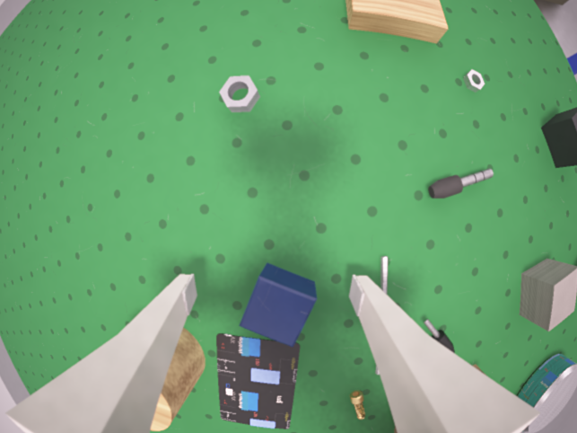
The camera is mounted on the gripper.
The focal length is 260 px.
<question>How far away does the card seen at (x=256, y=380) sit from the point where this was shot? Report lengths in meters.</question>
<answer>Approx. 0.152 meters</answer>
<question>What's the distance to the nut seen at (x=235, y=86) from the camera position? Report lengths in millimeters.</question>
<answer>Approx. 137 millimeters</answer>
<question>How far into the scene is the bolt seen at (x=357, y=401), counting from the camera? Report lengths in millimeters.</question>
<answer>Approx. 140 millimeters</answer>
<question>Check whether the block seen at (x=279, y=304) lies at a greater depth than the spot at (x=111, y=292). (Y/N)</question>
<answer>N</answer>
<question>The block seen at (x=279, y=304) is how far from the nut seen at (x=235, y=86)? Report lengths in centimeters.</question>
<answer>Approx. 12.2 centimeters</answer>
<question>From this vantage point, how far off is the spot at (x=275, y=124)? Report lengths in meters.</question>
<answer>Approx. 0.142 meters</answer>
